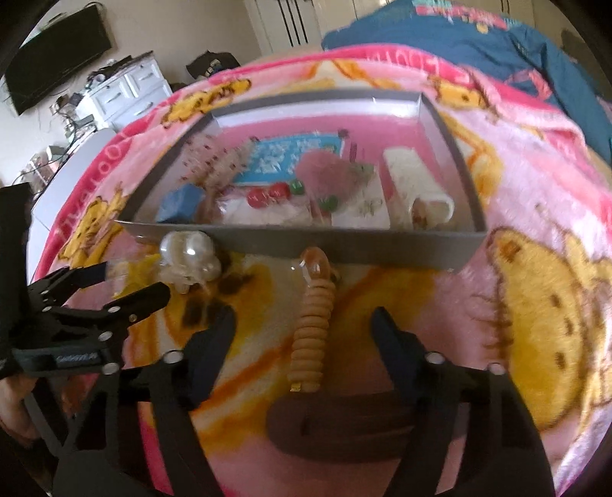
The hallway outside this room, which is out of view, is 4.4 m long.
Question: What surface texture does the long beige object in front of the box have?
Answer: Ribbed, with stacked rounded segments

Question: If you measured from the camera, how much farther would point (426, 255) be than point (119, 329)? Use a full sentence.
Answer: The depth gap between point (119, 329) and the farther point (426, 255) is 1.3 in.

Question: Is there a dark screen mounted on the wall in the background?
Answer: Yes, a dark screen is mounted on the wall.

Question: Find the real distance, not the image one, between the grey box at (344, 245) and the white roll at (417, 187). Use a full sentence.
Answer: The grey box at (344, 245) and the white roll at (417, 187) sit about 2.2 in from each other.

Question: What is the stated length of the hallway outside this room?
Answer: 4.4 m

Question: From this vantage point, how far off is the grey box at (344, 245)? Use a full sentence.
Answer: The estimated depth of the grey box at (344, 245) from the camera is 5.2 in.

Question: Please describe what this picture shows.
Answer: A black gripper is positioned over a colourful blanket on which an open box of small items rests, with a ribbed beige object and a cluster of shiny pale beads lying in front of it.

Question: What's the z-distance of point (208, 90) from the camera? Use a full sentence.
Answer: Point (208, 90) has a depth from the camera of 18.0 in.

